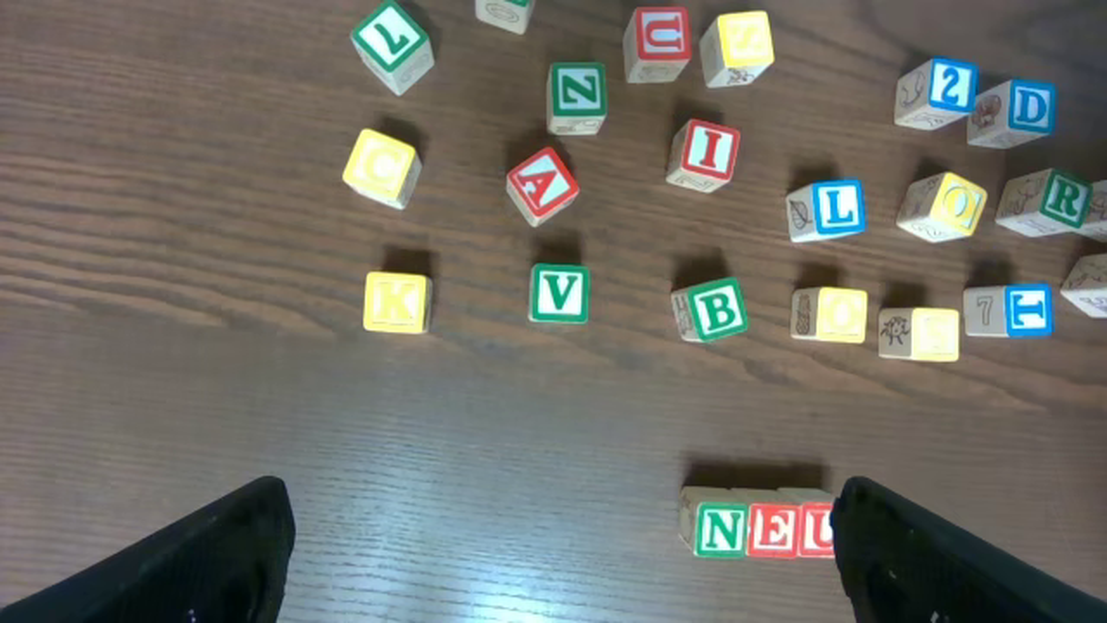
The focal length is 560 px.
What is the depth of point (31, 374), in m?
0.299
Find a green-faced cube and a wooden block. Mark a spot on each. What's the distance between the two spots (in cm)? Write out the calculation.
Green-faced cube: pixel (575, 85), depth ≈ 30.3 cm
Wooden block: pixel (936, 89), depth ≈ 32.7 cm
Difference in the image plane ≈ 21.3 cm
Depth difference = 32.7 - 30.3 = 2.4 cm
Straight-line distance = sqrt(difference in the image plane^2 + depth difference^2) = sqrt(21.3^2 + 2.4^2) = 21.4 cm
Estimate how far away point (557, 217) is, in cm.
33.1
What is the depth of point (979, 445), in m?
0.358
